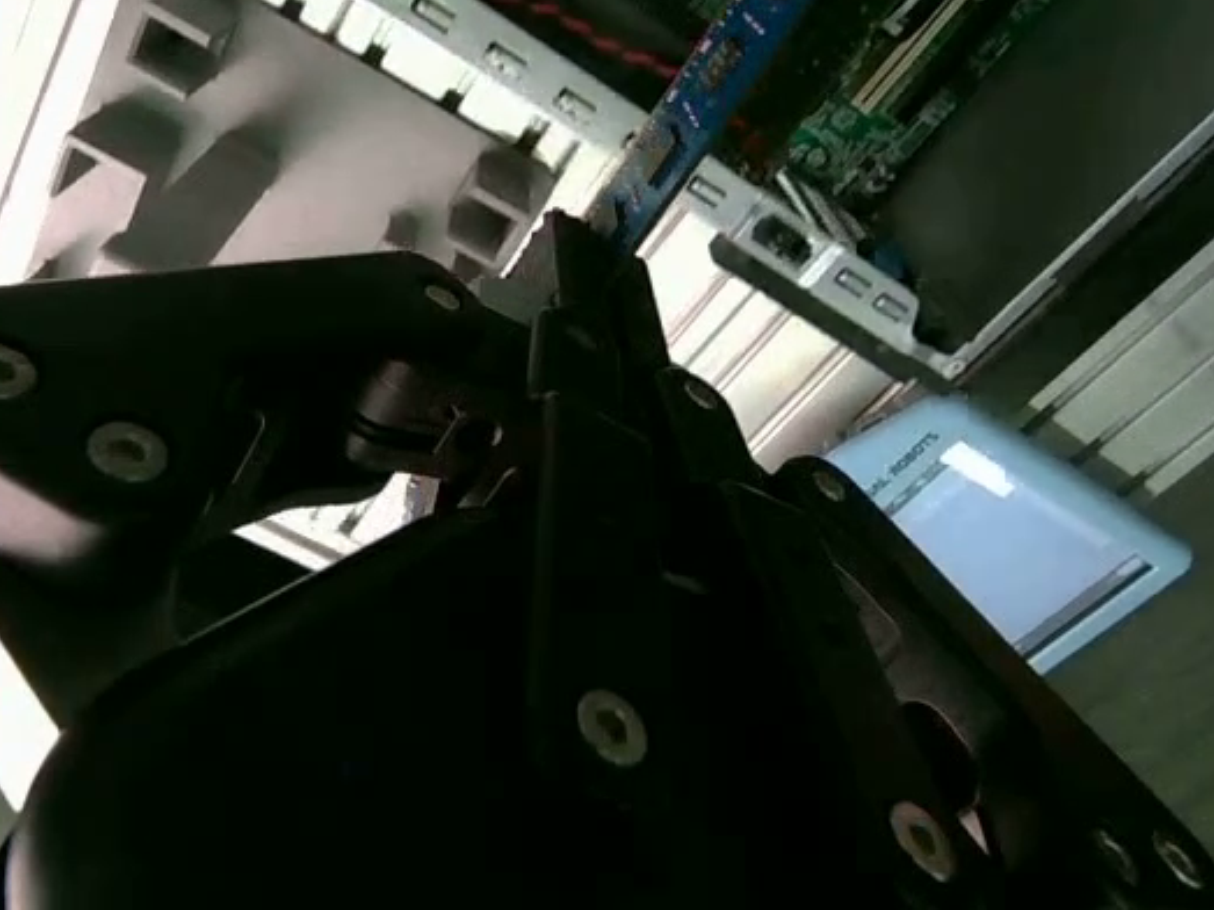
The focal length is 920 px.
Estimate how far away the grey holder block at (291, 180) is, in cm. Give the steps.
Real span ≈ 20.0 cm
Opposite edges: (83, 104), (493, 254)
Apparent span = √((493 - 83)² + (254 - 104)²) = 437 px
Depth = focal length · real span / apparent span = 920 · 20.0 / 437 = 42.1 cm
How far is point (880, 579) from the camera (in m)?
0.111
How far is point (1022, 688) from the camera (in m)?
0.099
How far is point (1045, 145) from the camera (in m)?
0.336
